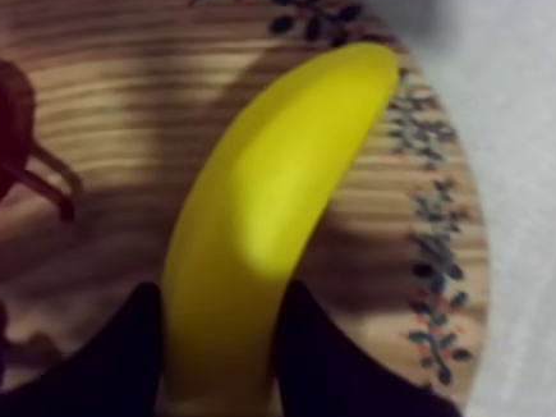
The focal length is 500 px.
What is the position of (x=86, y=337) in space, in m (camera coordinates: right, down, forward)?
(-0.067, 0.046, 0.162)

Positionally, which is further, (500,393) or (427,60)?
(500,393)

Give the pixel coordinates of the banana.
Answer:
(270, 209)

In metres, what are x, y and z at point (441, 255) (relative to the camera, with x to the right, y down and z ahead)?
(0.055, 0.016, 0.161)

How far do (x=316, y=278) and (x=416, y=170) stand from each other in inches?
1.88

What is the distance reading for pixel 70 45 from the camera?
13.8 centimetres

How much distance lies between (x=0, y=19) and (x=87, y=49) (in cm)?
3.2

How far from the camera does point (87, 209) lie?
6.02 inches

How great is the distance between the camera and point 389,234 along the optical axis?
6.28 inches

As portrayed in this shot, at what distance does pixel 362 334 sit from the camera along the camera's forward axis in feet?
0.551

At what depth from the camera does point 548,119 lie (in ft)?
0.552

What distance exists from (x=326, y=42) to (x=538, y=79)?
0.284 ft

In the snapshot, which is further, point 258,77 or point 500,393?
point 500,393

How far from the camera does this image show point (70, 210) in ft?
0.445

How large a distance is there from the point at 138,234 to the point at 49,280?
3.7cm

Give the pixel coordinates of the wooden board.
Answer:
[141, 60]

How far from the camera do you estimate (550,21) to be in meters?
0.160

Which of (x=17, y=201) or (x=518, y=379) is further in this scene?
(x=518, y=379)

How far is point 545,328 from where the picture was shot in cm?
18.7
